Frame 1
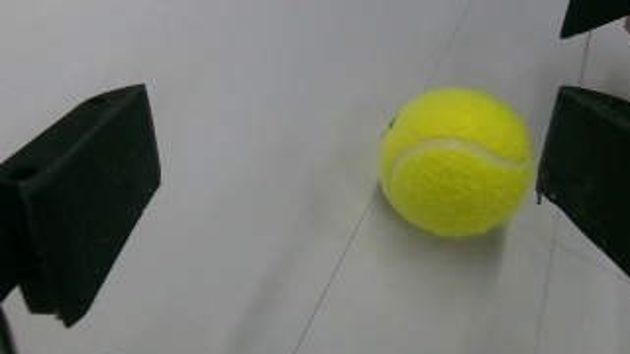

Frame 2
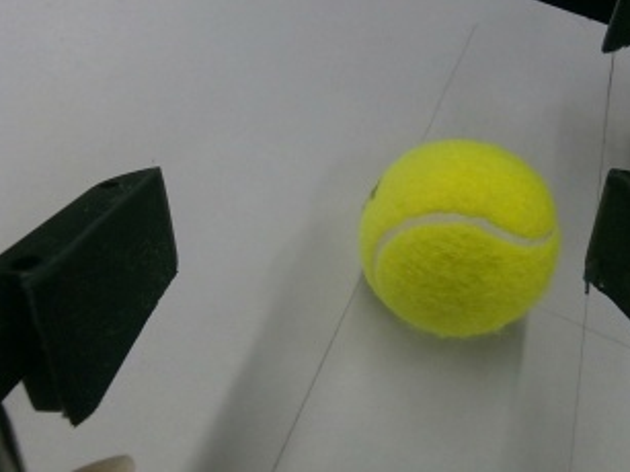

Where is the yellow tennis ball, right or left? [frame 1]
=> right
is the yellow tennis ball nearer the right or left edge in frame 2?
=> right
